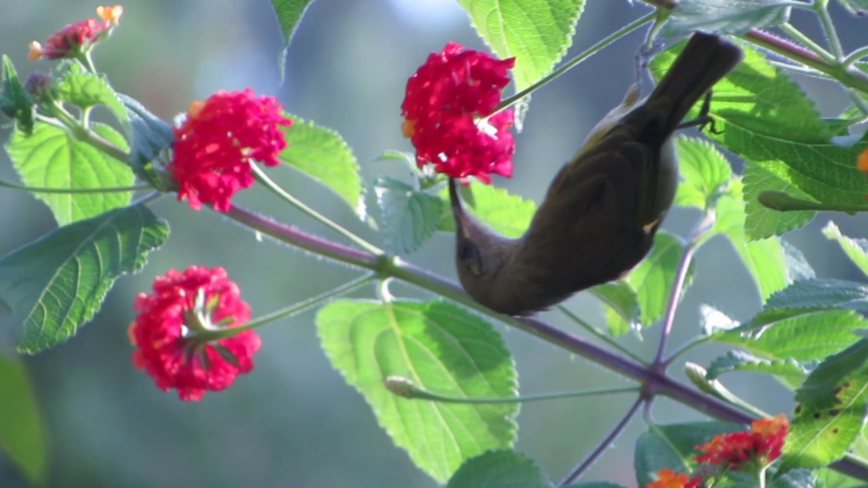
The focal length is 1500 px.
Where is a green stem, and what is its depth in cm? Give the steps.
Pixel: (437, 398)
Opposite edges: (393, 392), (636, 391)
Apparent size = √((636 − 393)² + (392 − 391)²) = 243 px
Physical size ≈ 5.9 cm
Depth = focal length × physical size ÷ apparent size = 1500 × 5.9 ÷ 243 = 36.4 cm
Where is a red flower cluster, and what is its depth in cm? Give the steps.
Pixel: (460, 114)
Opposite edges: (446, 44), (472, 175)
Apparent size = √((472 − 446)² + (175 − 44)²) = 134 px
Physical size ≈ 2.9 cm
Depth = focal length × physical size ÷ apparent size = 1500 × 2.9 ÷ 134 = 32.5 cm
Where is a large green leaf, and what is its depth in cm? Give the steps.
Pixel: (780, 133)
Opposite edges: (676, 45), (862, 203)
Apparent size = √((862 − 676)² + (203 − 45)²) = 244 px
Physical size ≈ 5.1 cm
Depth = focal length × physical size ÷ apparent size = 1500 × 5.1 ÷ 244 = 31.4 cm
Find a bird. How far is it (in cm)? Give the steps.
Pixel: (594, 195)
Opposite edges: (487, 305), (740, 49)
Apparent size = √((740 − 487)² + (305 − 49)²) = 360 px
Physical size ≈ 9.1 cm
Depth = focal length × physical size ÷ apparent size = 1500 × 9.1 ÷ 360 = 37.9 cm
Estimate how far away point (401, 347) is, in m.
0.406
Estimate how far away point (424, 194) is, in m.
0.367
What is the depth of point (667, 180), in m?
0.380
